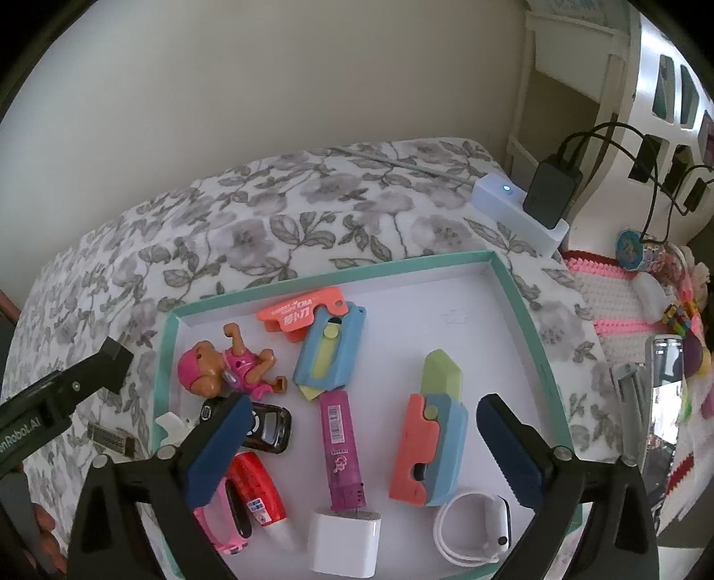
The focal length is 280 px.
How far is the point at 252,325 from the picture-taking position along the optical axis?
22.3 centimetres

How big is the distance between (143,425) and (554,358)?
1.226 feet

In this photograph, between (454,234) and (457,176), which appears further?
(457,176)

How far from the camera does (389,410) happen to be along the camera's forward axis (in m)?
0.18

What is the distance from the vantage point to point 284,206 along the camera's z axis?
304 mm

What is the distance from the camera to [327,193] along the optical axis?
1.010ft

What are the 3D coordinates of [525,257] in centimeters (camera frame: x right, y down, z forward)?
(16.9, -5.9, 24.3)

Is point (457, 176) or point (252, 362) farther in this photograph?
point (457, 176)

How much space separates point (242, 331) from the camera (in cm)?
22.1

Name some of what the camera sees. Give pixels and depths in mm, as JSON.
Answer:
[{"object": "purple stick", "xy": [342, 446], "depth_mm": 152}, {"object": "teal-rimmed tray", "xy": [536, 353], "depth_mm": 171}, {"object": "doll", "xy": [223, 370], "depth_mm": 172}, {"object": "orange-and-blue toy knife", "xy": [328, 335], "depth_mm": 193}]

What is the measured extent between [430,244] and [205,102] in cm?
43.0

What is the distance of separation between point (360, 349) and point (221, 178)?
377mm

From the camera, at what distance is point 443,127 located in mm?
385

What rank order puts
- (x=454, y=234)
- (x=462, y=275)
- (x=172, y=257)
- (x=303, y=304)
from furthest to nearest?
(x=172, y=257) → (x=454, y=234) → (x=462, y=275) → (x=303, y=304)

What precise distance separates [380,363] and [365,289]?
0.208 feet

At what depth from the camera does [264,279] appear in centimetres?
25.1

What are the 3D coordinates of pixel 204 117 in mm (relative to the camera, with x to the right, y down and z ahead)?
(-264, -332, 314)

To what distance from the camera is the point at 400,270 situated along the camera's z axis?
8.50 inches
